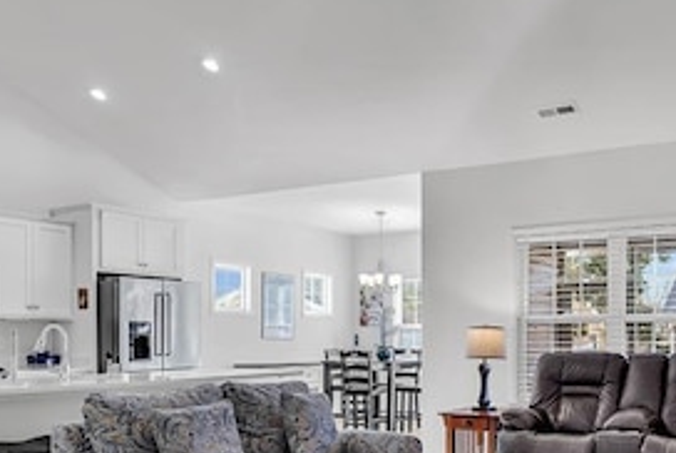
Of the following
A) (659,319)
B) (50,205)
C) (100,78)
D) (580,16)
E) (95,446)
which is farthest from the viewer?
(50,205)

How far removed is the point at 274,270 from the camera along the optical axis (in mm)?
9819

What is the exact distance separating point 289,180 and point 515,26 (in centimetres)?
329

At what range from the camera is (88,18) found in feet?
18.8

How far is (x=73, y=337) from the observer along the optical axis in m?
7.61

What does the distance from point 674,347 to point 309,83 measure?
3.36 metres

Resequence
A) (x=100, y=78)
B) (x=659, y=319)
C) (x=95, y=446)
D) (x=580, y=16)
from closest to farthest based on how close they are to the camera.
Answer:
(x=95, y=446) < (x=580, y=16) < (x=659, y=319) < (x=100, y=78)

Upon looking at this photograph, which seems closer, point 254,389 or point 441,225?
point 254,389

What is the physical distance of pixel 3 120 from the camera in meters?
6.96

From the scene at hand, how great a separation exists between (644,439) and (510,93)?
8.37 feet

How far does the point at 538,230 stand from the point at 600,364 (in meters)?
1.37

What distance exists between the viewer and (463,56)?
4988 mm

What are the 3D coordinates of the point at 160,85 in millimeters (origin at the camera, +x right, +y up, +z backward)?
(-1269, 1014, -6320)

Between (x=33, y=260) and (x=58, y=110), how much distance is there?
54.0 inches

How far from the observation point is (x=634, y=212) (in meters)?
5.57

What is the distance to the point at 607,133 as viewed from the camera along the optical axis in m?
5.50

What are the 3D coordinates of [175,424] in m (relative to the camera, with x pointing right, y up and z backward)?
(-0.67, -0.86, -3.31)

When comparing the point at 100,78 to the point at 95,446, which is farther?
the point at 100,78

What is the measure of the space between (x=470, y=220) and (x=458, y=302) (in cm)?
73

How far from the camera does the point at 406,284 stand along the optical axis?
429 inches

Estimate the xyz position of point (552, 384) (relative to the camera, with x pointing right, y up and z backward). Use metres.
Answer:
(1.61, -1.18, -5.33)

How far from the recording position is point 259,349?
31.1 ft

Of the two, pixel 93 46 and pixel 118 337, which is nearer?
pixel 93 46
